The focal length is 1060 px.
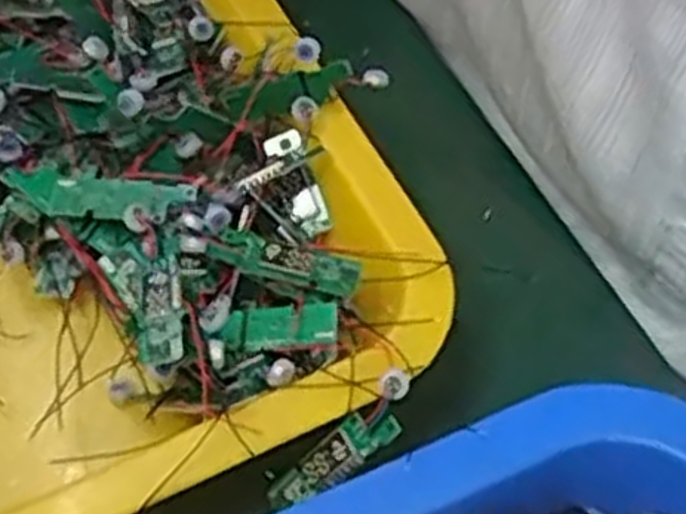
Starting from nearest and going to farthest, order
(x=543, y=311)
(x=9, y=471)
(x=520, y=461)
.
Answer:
(x=520, y=461)
(x=9, y=471)
(x=543, y=311)

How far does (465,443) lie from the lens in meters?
0.270

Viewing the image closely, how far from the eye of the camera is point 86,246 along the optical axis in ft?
1.054

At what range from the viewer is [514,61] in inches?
12.17

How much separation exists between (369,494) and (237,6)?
179 millimetres

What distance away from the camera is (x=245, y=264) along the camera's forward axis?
1.013 ft

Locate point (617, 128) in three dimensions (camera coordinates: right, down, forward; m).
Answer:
(0.074, -0.035, 0.284)

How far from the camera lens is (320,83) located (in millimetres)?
332

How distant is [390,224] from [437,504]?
0.291ft

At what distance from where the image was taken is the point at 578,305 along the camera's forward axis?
0.333 m

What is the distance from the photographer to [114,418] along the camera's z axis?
30.5 centimetres

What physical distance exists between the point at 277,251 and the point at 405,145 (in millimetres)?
81

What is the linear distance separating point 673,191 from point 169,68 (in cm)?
16.6

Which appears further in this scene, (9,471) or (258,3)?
(258,3)

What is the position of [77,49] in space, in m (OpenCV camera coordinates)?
(-0.086, -0.068, 0.349)

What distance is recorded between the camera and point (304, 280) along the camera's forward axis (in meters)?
0.306

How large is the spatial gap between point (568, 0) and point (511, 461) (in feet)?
0.392

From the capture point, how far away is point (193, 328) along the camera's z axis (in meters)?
0.297

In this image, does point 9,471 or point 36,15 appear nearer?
point 9,471

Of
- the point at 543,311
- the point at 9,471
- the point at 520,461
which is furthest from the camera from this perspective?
the point at 543,311

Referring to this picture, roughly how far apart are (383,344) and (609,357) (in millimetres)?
78

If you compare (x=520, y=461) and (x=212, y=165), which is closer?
(x=520, y=461)

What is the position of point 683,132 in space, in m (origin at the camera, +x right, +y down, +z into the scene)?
(0.085, -0.031, 0.263)
